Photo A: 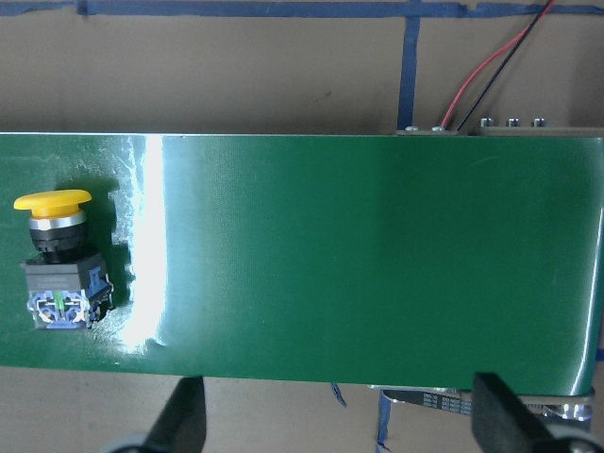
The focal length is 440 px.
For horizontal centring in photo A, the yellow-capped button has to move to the right.
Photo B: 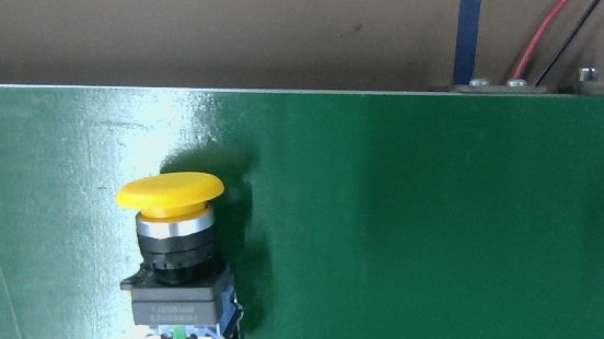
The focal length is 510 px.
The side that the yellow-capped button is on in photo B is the left.
